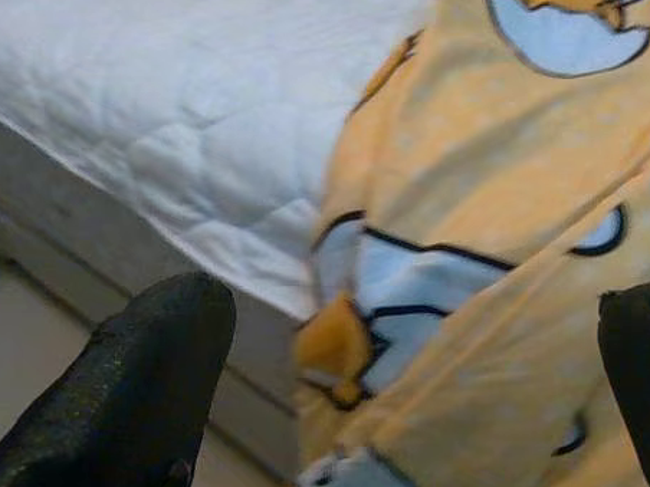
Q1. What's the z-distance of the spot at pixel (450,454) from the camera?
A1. 33.2 centimetres

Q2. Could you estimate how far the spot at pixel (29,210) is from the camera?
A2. 98.7 centimetres

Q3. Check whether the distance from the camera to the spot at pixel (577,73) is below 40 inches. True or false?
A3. True

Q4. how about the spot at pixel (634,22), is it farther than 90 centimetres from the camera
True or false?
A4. False

